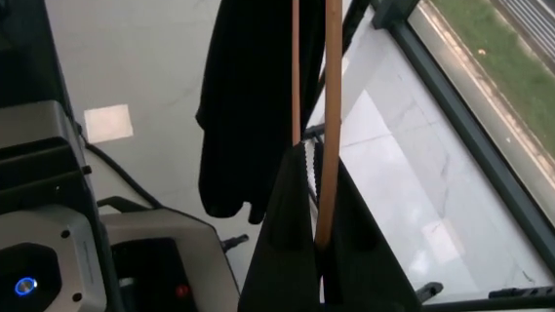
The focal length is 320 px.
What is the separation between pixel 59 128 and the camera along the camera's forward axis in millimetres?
330

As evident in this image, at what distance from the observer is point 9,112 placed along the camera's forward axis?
324mm

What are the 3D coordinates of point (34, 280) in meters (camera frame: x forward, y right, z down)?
(0.276, -0.213, 0.109)

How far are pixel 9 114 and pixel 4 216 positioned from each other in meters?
0.11

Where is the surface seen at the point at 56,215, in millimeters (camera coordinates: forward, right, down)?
(289, -203, 55)

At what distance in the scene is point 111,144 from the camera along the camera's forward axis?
38.44 inches

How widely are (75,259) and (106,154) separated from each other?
786mm

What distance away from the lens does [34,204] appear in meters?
0.30

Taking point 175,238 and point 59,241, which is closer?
point 59,241

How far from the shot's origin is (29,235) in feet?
0.91

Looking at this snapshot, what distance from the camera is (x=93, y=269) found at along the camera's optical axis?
0.910 ft

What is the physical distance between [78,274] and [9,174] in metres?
0.13

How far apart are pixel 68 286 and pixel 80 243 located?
0.04 metres

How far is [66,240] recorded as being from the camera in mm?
275

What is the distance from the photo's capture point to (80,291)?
261mm

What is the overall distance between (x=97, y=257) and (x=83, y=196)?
0.220 feet

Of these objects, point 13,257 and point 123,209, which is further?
point 123,209

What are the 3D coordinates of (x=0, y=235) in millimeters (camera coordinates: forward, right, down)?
(274, -241, 69)

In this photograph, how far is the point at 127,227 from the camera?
0.70 m

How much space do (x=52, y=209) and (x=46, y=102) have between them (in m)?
0.12
